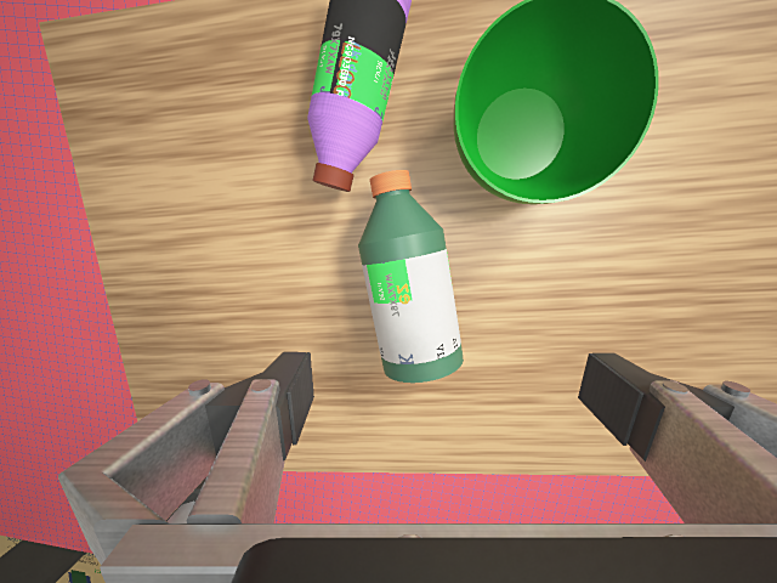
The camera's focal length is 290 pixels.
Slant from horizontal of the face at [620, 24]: 88 degrees
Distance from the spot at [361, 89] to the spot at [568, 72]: 5.9 in
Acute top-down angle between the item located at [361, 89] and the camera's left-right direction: 75 degrees
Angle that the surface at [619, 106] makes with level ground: 74 degrees
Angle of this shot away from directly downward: 12 degrees
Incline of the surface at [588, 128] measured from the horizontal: 55 degrees
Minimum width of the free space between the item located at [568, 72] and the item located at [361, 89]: 2.0 in
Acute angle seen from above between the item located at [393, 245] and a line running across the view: 79 degrees
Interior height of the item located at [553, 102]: 2.3 in
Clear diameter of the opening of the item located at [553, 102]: 4.5 in
